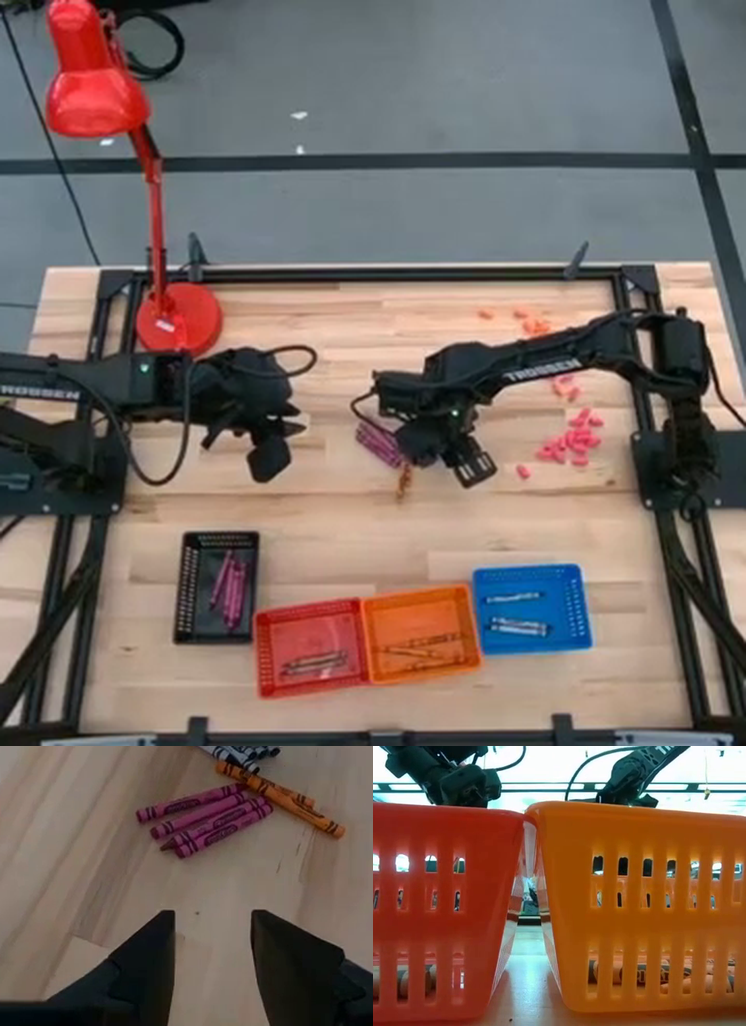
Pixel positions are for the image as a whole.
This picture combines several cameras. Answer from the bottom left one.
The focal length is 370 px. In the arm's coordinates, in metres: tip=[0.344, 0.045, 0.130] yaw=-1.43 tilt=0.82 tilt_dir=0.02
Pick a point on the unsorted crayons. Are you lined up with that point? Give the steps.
Unsorted crayons: at (236, 772)
Going straight down, the gripper lands at: (176, 993)
Gap right in the picture ~ 0.044 m
Gap up in the picture ~ 0.162 m
Picture right, in the arm's axes = (cos(yaw), sin(yaw)) = (cos(-1.43), sin(-1.43)) = (0.140, -0.990)
Picture up, in the arm's axes = (-sin(yaw), cos(yaw)) = (0.990, 0.140)
Move = gap right * picture right + gap up * picture up = 0.044 * (0.140, -0.990) + 0.162 * (0.990, 0.140) = (0.167, -0.021) m
Target = tip + move = (0.344, 0.045) + (0.167, -0.021) = (0.511, 0.024) m
Distance to move = sqrt(0.167**2 + (-0.021)**2) = 0.168 m
Lined up (within 0.02 m)? 0.168 >= 0.02, so no
